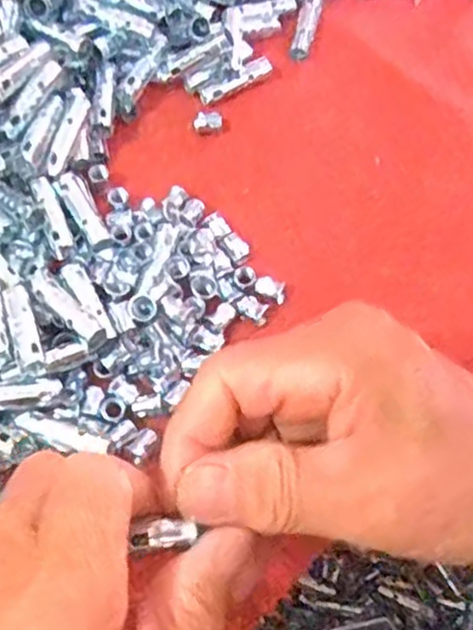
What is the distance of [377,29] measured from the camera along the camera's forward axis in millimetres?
370

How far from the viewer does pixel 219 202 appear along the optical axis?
327 mm

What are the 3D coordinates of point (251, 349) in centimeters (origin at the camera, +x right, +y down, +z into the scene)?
(0.4, 1.0, 20.0)

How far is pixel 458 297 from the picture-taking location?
0.314 m

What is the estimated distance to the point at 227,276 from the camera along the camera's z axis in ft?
0.996

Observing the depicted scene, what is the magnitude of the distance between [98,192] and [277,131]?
0.097m

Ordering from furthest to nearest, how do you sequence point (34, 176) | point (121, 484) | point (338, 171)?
point (338, 171), point (34, 176), point (121, 484)

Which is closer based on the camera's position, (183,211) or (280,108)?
(183,211)

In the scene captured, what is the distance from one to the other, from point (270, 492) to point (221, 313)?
114mm

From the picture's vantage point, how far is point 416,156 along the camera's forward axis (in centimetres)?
33.5

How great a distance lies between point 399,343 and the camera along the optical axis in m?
0.198

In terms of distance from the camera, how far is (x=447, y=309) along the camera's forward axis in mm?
313

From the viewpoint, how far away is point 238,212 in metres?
0.326

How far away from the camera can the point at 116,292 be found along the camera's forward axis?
0.968ft

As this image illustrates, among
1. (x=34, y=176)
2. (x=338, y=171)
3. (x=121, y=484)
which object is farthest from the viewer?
(x=338, y=171)

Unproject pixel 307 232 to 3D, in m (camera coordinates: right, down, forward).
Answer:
(0.034, -0.039, 0.324)

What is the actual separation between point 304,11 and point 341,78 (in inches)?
1.69

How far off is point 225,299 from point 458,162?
0.439 ft

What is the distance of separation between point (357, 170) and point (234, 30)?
0.317 feet

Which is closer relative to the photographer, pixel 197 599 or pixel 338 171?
pixel 197 599

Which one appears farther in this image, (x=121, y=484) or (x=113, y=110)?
(x=113, y=110)

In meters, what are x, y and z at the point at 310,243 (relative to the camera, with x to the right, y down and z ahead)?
(0.035, -0.034, 0.322)

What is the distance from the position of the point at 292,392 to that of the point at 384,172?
17.4cm
